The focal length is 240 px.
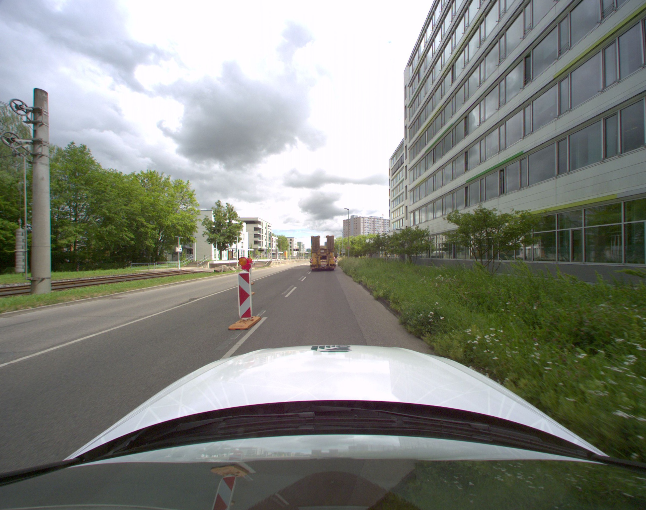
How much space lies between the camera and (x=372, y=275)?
12567mm

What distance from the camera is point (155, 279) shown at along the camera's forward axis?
20233 mm

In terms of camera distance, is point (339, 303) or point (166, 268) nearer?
point (339, 303)

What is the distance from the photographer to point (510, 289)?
4738mm

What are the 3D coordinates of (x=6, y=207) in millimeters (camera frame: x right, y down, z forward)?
(-32263, -4567, 24293)

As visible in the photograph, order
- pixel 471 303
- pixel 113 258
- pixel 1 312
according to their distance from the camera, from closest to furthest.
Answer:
1. pixel 471 303
2. pixel 1 312
3. pixel 113 258

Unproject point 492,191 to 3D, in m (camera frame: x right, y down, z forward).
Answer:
(15.30, -5.70, 22.38)

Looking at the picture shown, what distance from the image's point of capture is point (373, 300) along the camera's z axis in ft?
26.2

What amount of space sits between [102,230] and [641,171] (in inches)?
1761

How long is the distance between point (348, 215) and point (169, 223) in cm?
3064

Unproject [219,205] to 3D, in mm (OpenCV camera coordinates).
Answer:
(-23904, -10512, 53419)

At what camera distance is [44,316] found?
21.9 feet

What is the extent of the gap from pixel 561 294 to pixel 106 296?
13821 millimetres

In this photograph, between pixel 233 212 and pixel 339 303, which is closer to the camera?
pixel 339 303

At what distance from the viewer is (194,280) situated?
15.8 meters

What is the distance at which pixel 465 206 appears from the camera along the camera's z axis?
22642 mm

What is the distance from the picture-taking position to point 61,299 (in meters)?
8.31

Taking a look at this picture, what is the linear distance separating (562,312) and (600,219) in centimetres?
1528

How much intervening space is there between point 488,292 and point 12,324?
1114 centimetres

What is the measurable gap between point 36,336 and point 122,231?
37.5 meters

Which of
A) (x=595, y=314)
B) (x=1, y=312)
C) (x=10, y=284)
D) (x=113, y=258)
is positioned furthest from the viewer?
(x=113, y=258)

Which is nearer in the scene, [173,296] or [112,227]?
[173,296]

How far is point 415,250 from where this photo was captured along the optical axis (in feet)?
60.1
